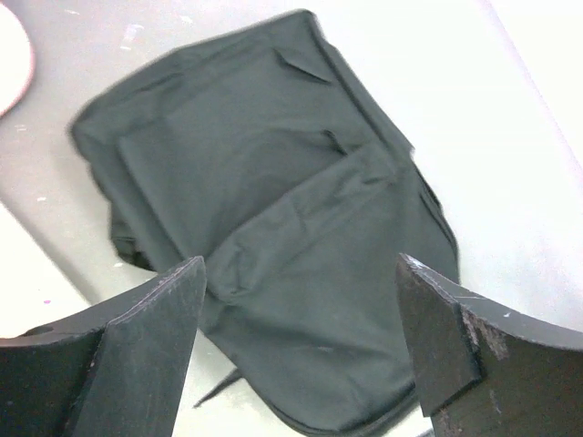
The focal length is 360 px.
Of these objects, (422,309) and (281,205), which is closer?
(422,309)

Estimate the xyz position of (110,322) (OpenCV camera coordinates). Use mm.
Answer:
(-42, 23, 80)

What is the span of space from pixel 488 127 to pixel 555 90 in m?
0.18

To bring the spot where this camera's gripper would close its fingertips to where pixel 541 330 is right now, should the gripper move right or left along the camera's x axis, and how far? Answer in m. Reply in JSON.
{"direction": "right", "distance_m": 0.050}

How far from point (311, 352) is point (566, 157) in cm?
54.1

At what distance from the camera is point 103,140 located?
0.32m

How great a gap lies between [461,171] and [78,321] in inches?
20.74

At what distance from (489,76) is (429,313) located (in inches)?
24.09

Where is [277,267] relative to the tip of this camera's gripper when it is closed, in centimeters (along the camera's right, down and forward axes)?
(-1.9, 2.7, 19.0)

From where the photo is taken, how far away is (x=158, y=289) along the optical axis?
0.10 metres

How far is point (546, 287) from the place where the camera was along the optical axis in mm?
491

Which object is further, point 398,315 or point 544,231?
point 544,231

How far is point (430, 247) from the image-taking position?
39.0 centimetres

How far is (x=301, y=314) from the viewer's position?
0.34m

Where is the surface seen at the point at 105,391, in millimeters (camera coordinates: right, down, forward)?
(-40, 36, 75)

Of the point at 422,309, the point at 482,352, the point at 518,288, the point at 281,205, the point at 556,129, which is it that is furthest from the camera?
the point at 556,129

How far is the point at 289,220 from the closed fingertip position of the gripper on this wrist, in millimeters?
189

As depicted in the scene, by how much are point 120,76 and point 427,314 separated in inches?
17.81

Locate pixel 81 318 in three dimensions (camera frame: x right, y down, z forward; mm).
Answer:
(-51, 24, 84)

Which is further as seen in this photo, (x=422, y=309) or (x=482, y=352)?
(x=422, y=309)

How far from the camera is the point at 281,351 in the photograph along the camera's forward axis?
31.4 centimetres

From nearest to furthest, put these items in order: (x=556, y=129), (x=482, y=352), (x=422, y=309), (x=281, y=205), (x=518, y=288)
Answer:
(x=482, y=352), (x=422, y=309), (x=281, y=205), (x=518, y=288), (x=556, y=129)

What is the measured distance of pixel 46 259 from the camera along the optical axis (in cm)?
35.5

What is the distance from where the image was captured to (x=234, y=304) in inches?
12.74

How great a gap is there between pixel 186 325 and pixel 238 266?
199mm

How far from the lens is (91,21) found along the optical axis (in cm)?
43.6

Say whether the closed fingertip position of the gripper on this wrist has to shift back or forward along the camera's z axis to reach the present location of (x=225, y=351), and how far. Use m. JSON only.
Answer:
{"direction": "forward", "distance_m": 0.154}
